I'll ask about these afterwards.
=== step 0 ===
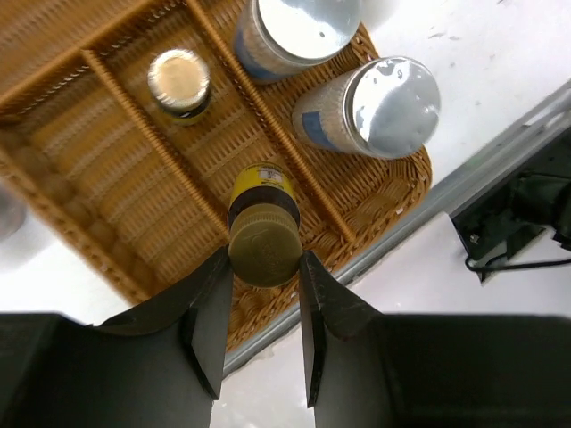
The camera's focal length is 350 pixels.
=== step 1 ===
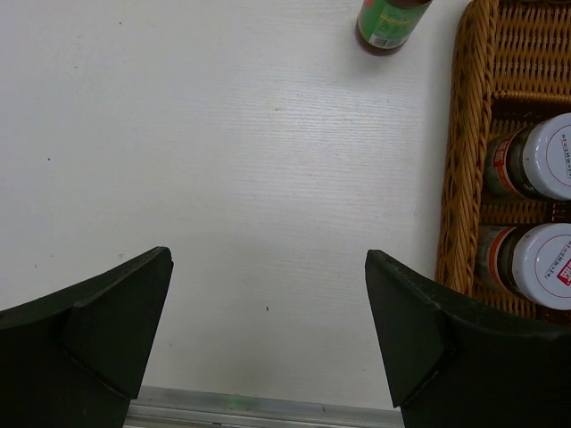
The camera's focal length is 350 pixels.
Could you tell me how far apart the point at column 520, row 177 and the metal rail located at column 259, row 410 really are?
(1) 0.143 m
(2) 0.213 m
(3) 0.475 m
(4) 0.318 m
(4)
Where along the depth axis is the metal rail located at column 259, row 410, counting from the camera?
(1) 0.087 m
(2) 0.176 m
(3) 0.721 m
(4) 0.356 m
(4)
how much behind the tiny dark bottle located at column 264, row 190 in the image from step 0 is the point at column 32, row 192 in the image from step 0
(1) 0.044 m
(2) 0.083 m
(2)
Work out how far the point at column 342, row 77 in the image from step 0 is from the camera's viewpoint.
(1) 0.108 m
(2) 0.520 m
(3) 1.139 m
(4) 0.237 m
(4)
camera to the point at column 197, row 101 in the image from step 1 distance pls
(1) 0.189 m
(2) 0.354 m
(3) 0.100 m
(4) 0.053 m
(2)
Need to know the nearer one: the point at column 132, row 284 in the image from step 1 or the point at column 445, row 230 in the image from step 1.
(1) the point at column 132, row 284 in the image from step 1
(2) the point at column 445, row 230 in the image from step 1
(1)
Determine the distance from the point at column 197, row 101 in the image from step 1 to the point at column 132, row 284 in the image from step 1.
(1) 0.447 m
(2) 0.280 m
(2)
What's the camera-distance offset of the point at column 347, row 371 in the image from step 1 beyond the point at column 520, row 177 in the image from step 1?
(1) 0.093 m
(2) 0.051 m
(1)
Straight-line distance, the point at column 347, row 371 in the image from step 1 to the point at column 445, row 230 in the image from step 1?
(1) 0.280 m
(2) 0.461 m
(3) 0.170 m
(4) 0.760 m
(3)
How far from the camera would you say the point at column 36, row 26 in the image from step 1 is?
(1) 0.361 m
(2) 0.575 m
(1)
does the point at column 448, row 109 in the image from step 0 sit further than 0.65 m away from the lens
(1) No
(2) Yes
(1)
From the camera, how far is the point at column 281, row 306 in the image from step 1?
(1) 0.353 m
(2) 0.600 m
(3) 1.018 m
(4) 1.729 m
(1)
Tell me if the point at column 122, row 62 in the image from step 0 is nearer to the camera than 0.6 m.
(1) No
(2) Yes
(2)
